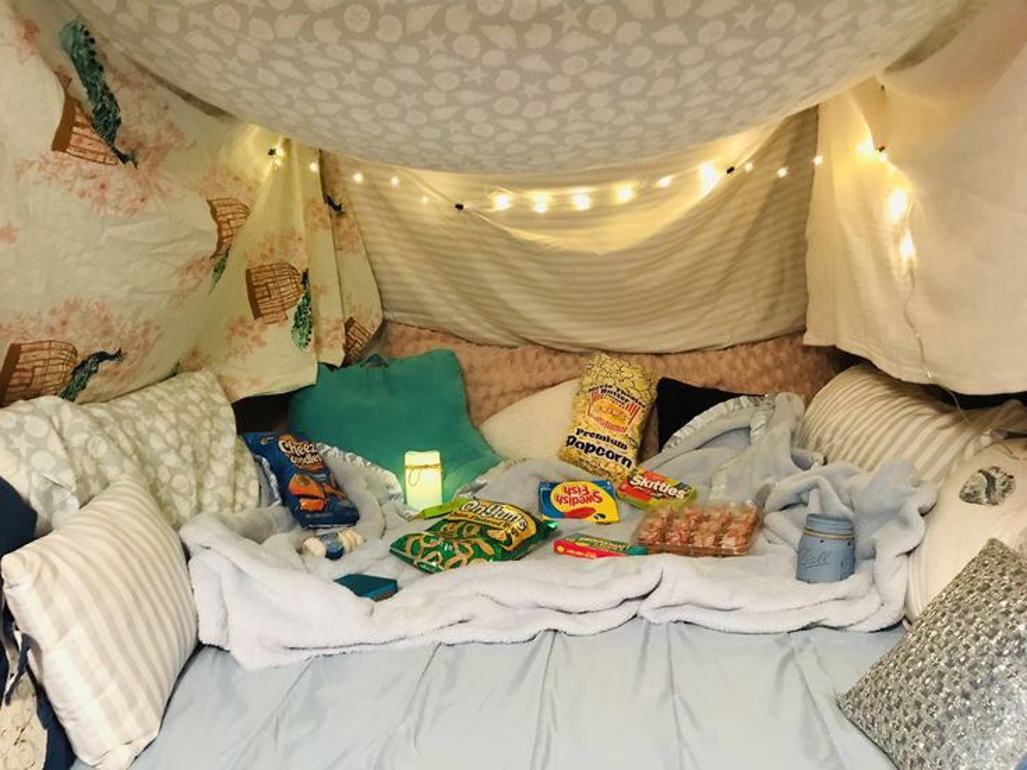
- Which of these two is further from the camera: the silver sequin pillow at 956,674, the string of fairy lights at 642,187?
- The string of fairy lights is farther.
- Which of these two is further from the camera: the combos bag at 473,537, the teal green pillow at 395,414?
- The teal green pillow is farther.
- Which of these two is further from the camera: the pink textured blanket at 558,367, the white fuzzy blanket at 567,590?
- The pink textured blanket is farther.
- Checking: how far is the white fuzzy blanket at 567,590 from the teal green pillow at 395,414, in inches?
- It's about 34.1 inches.
